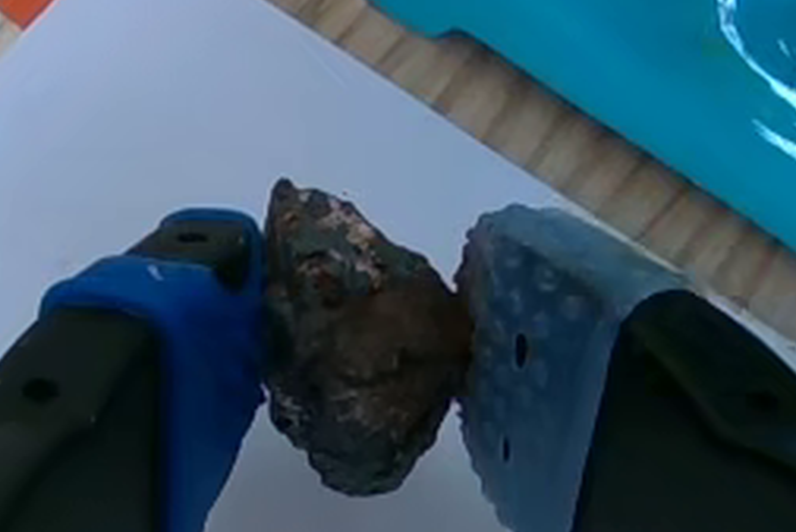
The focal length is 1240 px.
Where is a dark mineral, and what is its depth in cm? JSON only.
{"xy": [372, 338], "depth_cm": 11.7}
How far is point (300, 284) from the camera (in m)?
0.12
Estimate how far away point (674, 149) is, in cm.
14.0
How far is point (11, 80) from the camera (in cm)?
14.5
